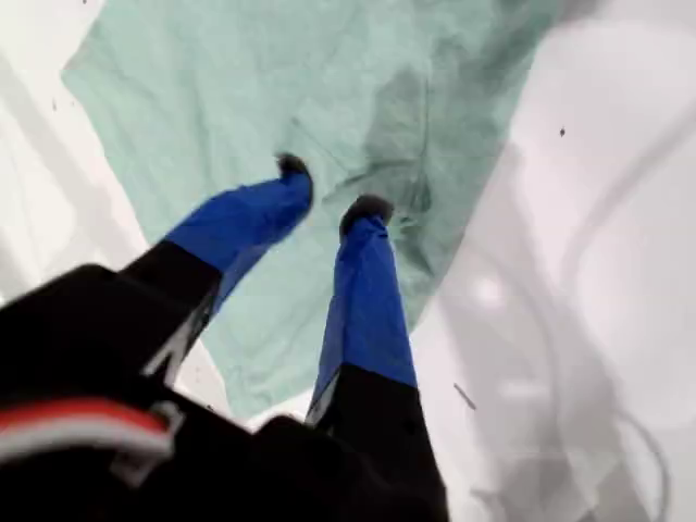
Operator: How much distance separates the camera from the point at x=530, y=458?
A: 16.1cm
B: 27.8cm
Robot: B: 27.8cm
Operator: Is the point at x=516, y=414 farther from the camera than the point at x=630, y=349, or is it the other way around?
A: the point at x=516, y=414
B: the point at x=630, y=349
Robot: A: the point at x=516, y=414
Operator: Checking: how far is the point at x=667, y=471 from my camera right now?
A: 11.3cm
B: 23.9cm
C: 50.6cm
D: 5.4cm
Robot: B: 23.9cm
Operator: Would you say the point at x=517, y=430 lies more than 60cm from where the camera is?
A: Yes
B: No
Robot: B: No
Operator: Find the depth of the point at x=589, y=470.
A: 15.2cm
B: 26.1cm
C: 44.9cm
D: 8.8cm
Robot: B: 26.1cm
